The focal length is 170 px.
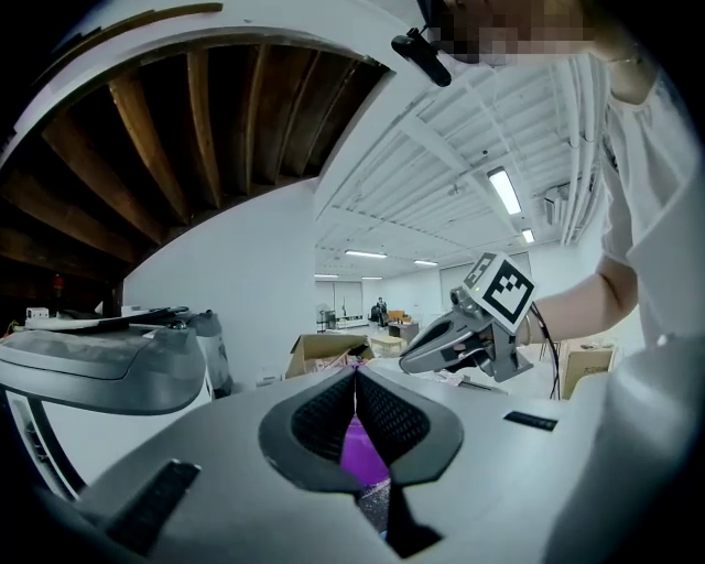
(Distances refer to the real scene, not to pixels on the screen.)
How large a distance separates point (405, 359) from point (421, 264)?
17.311 feet

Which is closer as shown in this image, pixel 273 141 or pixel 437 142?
pixel 273 141

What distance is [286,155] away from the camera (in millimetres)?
1209

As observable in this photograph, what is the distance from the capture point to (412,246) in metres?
4.082

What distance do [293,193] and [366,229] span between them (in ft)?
5.662

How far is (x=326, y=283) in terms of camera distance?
5035mm

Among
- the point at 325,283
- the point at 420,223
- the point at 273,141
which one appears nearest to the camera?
the point at 273,141

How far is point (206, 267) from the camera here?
108.1cm

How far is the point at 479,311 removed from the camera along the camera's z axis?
0.165m

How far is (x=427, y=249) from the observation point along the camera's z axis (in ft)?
14.117

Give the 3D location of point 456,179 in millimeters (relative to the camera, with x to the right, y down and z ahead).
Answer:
(1143, -1135, 1479)

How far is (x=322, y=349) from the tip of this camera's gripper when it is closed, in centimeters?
107.2

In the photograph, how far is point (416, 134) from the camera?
1028mm

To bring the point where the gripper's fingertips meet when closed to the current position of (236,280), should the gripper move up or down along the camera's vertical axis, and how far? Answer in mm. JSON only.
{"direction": "up", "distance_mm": 67}

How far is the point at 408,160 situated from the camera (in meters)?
1.558

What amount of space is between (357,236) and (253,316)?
8.970 ft

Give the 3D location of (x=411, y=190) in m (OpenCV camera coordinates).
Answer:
(0.821, -1.287, 2.076)

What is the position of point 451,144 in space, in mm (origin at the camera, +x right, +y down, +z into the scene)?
(999, -1394, 1251)

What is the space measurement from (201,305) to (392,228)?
10.276 ft

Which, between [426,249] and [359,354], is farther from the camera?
[426,249]

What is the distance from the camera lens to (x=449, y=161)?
1.265 m

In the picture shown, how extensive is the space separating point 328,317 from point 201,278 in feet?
13.638

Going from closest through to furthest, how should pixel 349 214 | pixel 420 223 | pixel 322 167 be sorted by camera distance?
1. pixel 322 167
2. pixel 349 214
3. pixel 420 223

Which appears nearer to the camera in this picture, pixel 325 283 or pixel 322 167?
pixel 322 167

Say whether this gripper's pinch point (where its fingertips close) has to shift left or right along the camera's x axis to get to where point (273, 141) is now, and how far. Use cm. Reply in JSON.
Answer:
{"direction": "left", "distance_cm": 55.9}

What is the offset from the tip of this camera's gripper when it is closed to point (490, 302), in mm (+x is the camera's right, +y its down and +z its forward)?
(139, -32, 36)

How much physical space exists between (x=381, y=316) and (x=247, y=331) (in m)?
4.467
